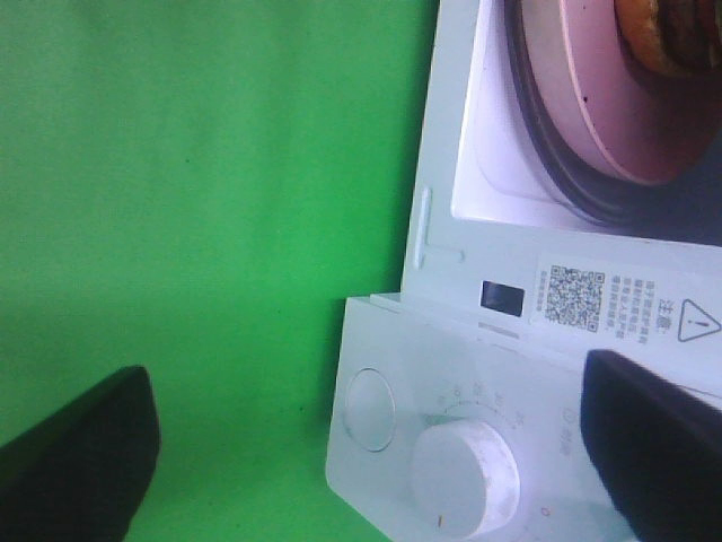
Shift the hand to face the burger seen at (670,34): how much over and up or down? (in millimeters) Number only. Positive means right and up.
[+163, +72]
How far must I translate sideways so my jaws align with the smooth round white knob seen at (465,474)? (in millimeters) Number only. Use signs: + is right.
+34
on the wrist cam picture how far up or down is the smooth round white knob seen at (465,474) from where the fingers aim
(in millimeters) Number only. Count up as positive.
-61
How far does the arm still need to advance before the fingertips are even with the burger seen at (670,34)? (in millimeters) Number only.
207
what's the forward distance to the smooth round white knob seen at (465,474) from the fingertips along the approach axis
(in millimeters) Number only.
44
